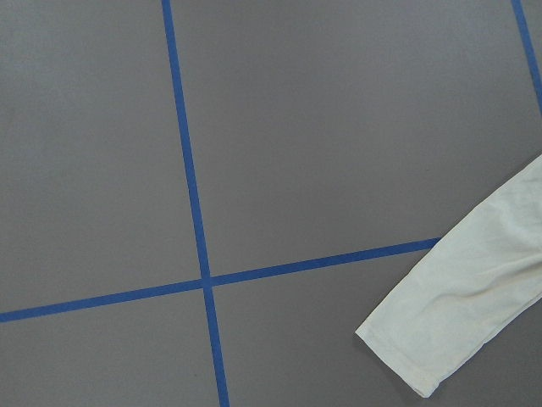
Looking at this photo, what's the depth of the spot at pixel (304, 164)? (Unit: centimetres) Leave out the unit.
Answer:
43
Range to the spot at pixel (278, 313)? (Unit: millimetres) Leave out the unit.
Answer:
417
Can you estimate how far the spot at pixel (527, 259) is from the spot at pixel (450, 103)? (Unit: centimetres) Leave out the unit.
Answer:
18
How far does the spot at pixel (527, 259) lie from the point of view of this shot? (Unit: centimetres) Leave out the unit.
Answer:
41
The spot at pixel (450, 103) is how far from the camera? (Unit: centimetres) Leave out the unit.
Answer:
44
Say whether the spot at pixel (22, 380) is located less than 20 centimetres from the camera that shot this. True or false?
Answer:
false
